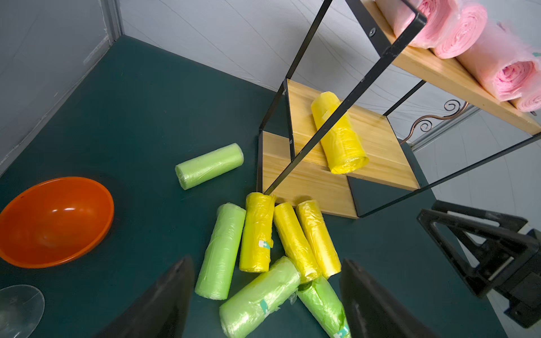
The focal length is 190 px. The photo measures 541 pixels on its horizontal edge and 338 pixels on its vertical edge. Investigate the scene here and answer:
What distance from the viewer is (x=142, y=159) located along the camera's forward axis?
38.0 cm

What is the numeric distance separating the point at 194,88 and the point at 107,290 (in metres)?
0.448

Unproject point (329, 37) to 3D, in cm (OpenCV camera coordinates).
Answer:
(17.8, -34.5, 55.2)

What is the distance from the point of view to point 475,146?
26.22 inches

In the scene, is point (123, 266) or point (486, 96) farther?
point (123, 266)

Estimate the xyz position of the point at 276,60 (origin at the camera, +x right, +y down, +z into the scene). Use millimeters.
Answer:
(28, -307, 604)

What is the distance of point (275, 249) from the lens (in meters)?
0.386

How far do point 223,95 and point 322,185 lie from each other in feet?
1.216

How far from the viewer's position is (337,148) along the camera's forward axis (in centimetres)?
28.8

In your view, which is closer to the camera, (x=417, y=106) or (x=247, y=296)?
(x=247, y=296)

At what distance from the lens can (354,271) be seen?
3.27 inches

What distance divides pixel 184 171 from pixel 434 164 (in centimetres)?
93.1

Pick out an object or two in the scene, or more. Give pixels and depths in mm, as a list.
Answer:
- orange bowl (55, 222): 269 mm

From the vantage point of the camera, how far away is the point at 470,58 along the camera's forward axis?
0.245m

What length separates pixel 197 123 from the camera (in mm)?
473

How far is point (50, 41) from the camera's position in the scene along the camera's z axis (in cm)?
36.8

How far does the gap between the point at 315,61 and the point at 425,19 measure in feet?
1.631

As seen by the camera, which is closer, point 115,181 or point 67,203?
point 67,203
